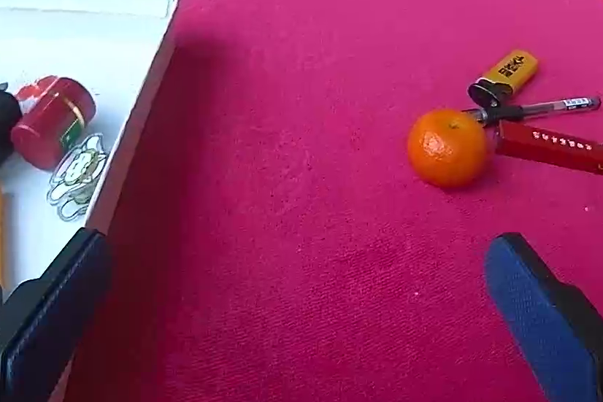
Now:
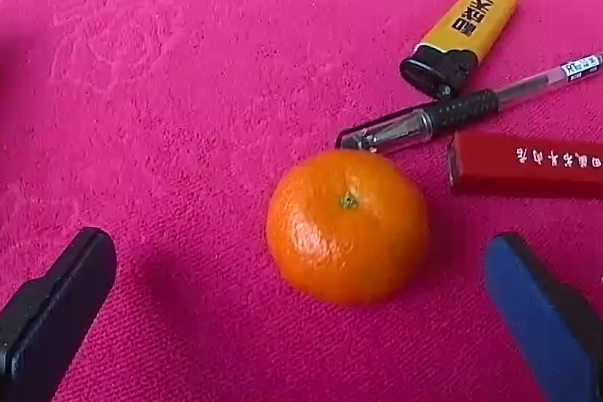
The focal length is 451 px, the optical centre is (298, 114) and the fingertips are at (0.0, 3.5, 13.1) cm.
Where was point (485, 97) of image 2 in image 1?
[516, 109]
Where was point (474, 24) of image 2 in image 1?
[511, 72]
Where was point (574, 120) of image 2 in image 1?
[569, 129]
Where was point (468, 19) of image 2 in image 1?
[507, 69]
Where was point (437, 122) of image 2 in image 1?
[488, 117]
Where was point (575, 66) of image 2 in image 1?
[572, 102]
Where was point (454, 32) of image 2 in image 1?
[499, 74]
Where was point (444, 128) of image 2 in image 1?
[493, 120]
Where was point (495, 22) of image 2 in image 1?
[524, 73]
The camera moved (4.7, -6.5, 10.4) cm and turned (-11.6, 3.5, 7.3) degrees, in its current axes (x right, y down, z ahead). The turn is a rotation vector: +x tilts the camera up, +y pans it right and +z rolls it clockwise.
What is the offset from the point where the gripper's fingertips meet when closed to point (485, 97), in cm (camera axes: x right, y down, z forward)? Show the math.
Same point in image 1: (516, 109)
Lens distortion: noticeable, but triangulation still works here
Corrected for the turn = (516, 109) rotated by (11.6, -3.5, -7.3) degrees = (480, -9)
Parallax in y = -9 - 97 = -106 px
Pixels from centre = -9 - 114 = -123 px
Depth = (focal length * move down - pixels from centre * move ahead) / parallax = (451 * (-6.5) - (-123) * 10.4) / (-106) = (-2931.5 - (-1279.2)) / (-106) = -1652.3 / (-106) = 15.6 cm
Right of the camera: about 6.9 cm
Down from the camera: about -0.6 cm
From the fingertips = (right, down, depth) - fingertips = (6.9, -0.6, 15.6) - (0.0, 3.5, 13.1) = (6.9, -4.1, 2.5) cm
If I closed now, would that point be between the fingertips? no
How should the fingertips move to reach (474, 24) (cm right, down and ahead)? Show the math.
Same point in image 1: (511, 72)
Lens distortion: noticeable, but triangulation still works here
Corrected for the turn = (511, 72) rotated by (11.6, -3.5, -7.3) degrees = (474, -47)
Parallax in y = -47 - 24 = -71 px
Pixels from centre = -47 - 114 = -161 px
Depth = (focal length * move down - pixels from centre * move ahead) / parallax = (451 * (-6.5) - (-161) * 10.4) / (-71) = (-2931.5 - (-1674.4)) / (-71) = -1257.1 / (-71) = 17.7 cm
Right of the camera: about 7.4 cm
Down from the camera: about -3.8 cm
From the fingertips = (right, down, depth) - fingertips = (7.4, -3.8, 17.7) - (0.0, 3.5, 13.1) = (7.4, -7.3, 4.6) cm
If I closed now, would that point be between the fingertips? no
